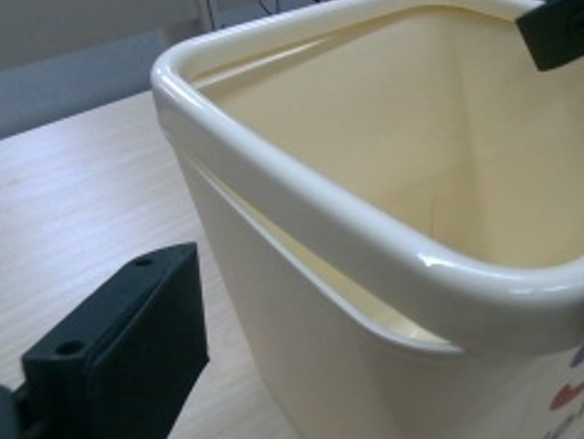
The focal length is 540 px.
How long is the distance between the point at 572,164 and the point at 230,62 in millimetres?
151

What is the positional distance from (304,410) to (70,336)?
166 millimetres

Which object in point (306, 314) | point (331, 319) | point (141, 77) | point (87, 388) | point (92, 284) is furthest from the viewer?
point (141, 77)

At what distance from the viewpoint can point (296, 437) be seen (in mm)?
245

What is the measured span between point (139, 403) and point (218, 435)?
0.191m

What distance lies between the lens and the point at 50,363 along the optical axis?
0.217 ft

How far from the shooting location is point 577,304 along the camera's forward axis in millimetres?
85

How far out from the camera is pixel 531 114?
234mm

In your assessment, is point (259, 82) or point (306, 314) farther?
point (259, 82)

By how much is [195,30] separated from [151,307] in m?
1.875

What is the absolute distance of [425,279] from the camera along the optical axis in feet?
0.298

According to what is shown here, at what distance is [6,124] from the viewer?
2.053 m

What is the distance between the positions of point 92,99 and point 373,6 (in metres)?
2.088

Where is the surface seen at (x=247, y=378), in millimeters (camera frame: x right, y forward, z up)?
(-22, 274, -81)

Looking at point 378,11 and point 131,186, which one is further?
point 131,186

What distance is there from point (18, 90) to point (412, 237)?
249.4 cm

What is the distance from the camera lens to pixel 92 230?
390 millimetres

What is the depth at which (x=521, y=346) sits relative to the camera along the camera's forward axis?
0.290 ft

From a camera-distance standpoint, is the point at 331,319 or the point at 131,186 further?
the point at 131,186

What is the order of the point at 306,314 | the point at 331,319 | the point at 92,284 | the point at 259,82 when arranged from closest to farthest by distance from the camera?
1. the point at 331,319
2. the point at 306,314
3. the point at 259,82
4. the point at 92,284

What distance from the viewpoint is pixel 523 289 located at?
0.085m

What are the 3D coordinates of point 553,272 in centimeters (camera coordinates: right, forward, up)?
(4.5, 8.7, -0.9)

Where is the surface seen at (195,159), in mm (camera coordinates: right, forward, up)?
(-30, 180, 19)
